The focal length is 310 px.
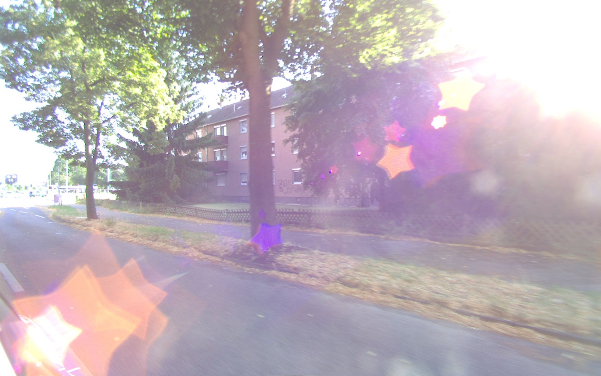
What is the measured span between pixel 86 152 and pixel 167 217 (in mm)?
4950

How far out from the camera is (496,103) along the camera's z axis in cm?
888

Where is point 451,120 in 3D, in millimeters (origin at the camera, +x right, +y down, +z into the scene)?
(5023, -2085, 10106)

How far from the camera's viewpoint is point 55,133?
51.2ft

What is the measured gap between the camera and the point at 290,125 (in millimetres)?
29084

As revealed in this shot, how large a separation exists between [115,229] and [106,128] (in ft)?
24.4

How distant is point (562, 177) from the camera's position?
7314mm

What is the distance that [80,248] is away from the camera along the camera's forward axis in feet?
28.9

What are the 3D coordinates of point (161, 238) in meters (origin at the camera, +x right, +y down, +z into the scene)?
(-4.14, 1.54, 9.62)

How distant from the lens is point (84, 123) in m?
15.2

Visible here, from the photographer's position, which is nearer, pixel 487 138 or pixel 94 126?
pixel 487 138

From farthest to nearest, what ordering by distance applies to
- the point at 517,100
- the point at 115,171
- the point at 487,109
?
the point at 115,171, the point at 487,109, the point at 517,100

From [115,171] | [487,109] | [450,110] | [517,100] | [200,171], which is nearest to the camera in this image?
[517,100]

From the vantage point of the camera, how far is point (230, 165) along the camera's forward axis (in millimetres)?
35014

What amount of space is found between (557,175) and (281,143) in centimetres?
2382

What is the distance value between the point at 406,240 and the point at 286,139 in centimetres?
2202

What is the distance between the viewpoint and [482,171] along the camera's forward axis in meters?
9.35

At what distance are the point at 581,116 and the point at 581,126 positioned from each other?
268 mm

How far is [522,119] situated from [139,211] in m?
21.0

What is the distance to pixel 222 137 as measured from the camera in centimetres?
3494

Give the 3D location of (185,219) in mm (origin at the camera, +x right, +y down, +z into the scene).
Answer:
(-5666, 1628, 16044)

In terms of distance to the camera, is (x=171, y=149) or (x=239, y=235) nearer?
(x=239, y=235)

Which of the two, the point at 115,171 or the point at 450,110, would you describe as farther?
the point at 115,171
